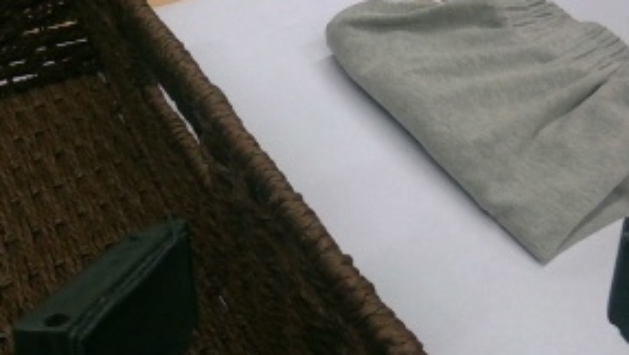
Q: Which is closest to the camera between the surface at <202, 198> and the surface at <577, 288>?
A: surface at <202, 198>
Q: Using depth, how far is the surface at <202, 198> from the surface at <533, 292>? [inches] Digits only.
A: 6.4
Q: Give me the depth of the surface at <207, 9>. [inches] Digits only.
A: 16.6
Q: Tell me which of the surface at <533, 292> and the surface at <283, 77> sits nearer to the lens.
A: surface at <533, 292>
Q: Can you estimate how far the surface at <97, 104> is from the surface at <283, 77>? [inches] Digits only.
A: 4.9
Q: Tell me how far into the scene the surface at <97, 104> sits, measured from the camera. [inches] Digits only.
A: 12.7
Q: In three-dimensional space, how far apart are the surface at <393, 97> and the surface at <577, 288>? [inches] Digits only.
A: 6.3
